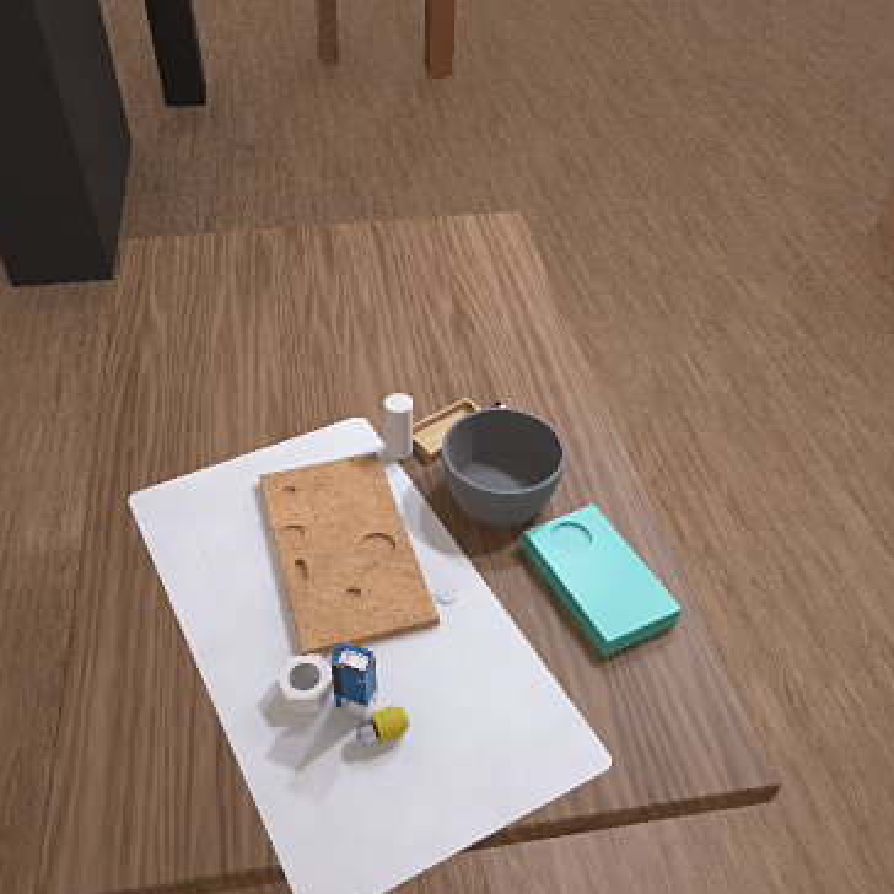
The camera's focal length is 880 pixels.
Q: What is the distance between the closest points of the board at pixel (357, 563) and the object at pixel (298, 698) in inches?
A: 0.4 inches
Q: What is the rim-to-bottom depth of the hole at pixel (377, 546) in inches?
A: 0.2 inches
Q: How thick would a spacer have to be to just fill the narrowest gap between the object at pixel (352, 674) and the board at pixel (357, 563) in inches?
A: 1.4 inches
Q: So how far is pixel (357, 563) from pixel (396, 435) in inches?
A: 5.6 inches
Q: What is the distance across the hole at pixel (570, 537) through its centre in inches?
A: 1.5 inches
